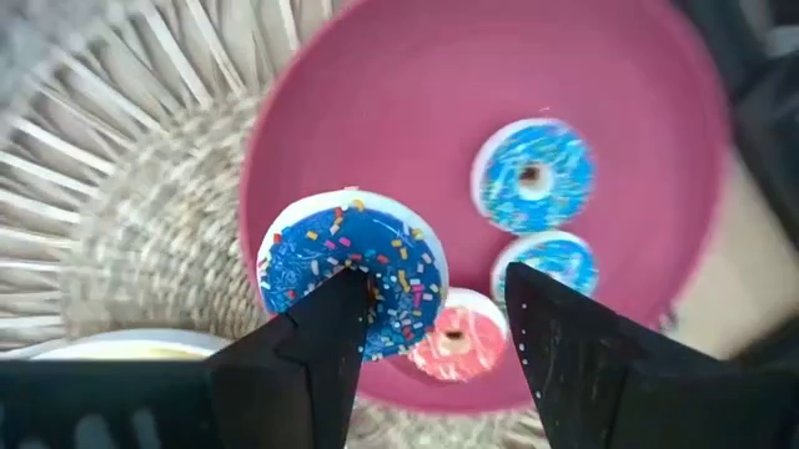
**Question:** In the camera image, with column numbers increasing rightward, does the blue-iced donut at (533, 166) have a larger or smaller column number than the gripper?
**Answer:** larger

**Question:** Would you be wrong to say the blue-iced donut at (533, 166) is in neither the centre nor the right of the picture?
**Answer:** yes

